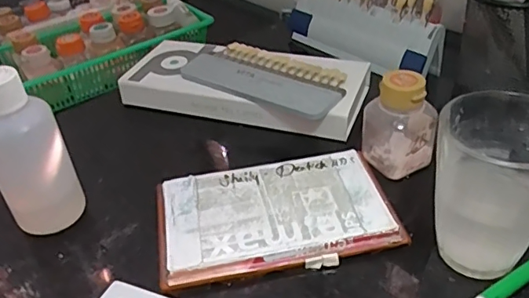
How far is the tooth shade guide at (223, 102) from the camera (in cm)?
45.8
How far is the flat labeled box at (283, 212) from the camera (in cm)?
34.0
